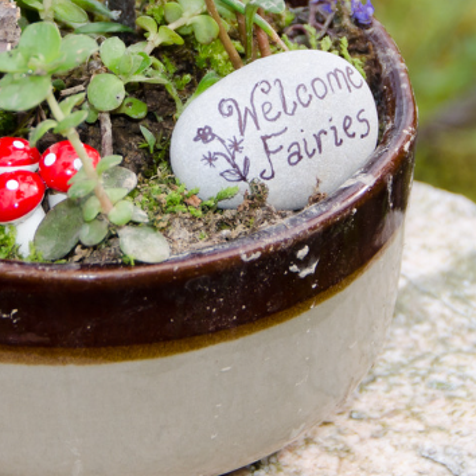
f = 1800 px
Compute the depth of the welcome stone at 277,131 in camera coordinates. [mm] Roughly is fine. 371 mm
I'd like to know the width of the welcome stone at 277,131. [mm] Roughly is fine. 44 mm
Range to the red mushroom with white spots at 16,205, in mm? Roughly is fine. 358 mm
